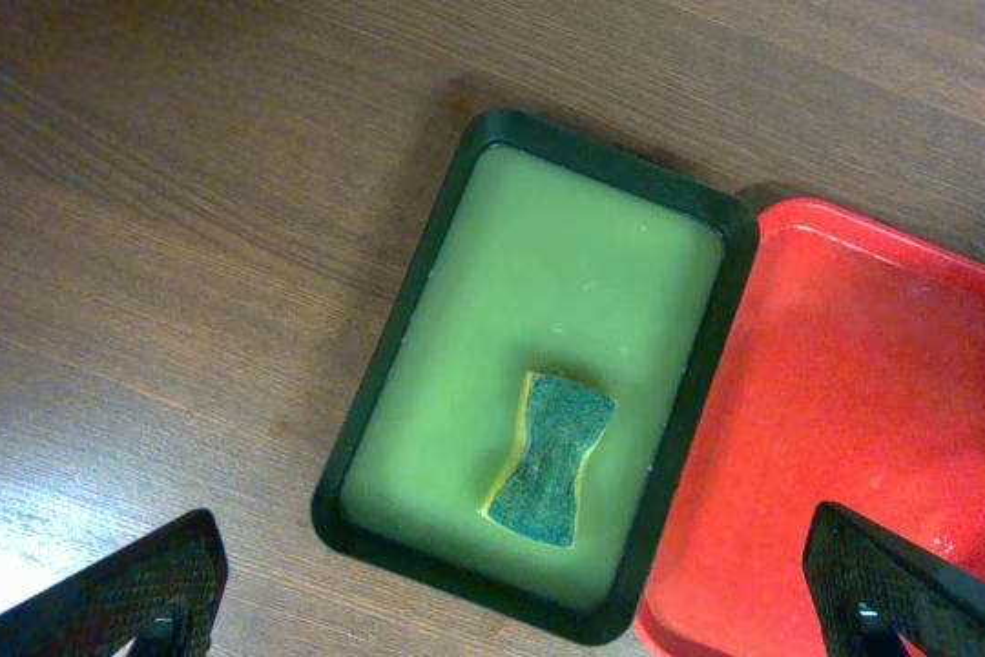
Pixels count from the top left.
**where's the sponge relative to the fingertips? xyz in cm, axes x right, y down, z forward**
(2.8, 1.4, 26.0)

